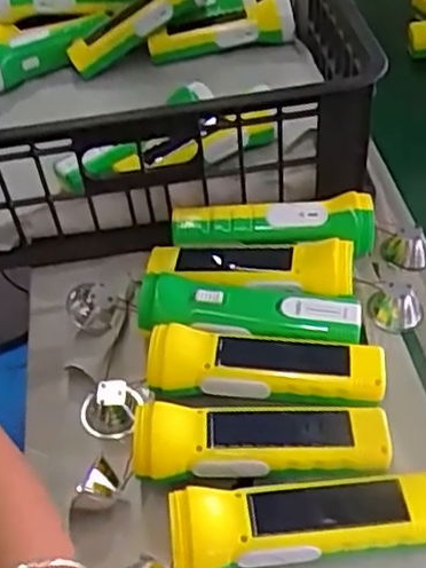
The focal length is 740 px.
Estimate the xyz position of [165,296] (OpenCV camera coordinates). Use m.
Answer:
(-0.036, 0.009, 0.559)

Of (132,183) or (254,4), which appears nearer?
(132,183)

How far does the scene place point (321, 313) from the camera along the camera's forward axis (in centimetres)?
55.0

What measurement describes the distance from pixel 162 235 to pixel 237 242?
0.264 ft

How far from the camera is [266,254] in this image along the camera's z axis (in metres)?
0.60

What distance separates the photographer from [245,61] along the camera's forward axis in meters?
0.86

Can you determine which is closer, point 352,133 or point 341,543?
point 341,543

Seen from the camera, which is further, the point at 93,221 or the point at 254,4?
the point at 254,4

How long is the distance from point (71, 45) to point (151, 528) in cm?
58.4

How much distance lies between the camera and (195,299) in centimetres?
55.6

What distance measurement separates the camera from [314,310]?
0.55m

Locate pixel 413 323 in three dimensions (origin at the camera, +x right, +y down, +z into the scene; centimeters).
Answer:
(15.7, 3.1, 58.1)

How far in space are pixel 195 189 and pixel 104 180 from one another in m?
0.07

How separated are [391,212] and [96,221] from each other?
0.26 m

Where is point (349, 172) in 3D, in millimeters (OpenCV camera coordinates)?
(116, -95, 638)

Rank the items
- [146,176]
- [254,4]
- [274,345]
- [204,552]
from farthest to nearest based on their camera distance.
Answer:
[254,4], [146,176], [274,345], [204,552]

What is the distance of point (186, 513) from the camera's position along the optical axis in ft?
1.43

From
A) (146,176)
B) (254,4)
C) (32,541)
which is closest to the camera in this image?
(32,541)

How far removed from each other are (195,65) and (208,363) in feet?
1.58

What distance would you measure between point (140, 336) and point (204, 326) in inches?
2.86

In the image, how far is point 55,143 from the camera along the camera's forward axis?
22.48 inches

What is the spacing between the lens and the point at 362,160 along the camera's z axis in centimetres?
63.2

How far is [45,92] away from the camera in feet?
2.76
